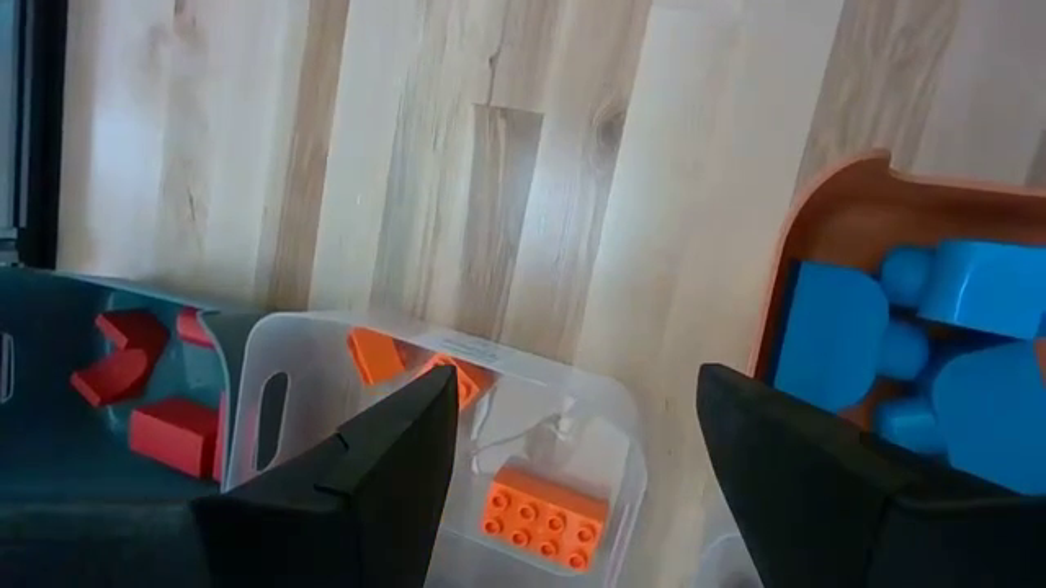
When adding a border on one side to centre the smooth red block at pixel x=110, y=383, which side gets the border, right or left? Answer: Left
Held up as a printed transparency and seen from its printed side, which side of the smooth red block at pixel x=110, y=383 would the orange block at pixel x=543, y=516 be on, right or left? Answer: Right
If the screen darkens row by row starting at the bottom, which of the smooth red block at pixel x=110, y=383 or the orange block at pixel x=543, y=516 goes dark first? Answer: The orange block
